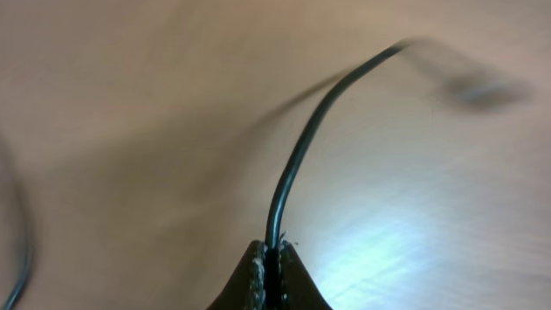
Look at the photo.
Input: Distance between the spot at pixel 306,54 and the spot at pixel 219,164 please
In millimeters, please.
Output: 105 millimeters
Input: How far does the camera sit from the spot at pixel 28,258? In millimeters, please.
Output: 162 millimeters
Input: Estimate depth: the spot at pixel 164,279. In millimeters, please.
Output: 165 millimeters
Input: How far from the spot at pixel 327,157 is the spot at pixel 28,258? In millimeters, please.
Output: 189 millimeters
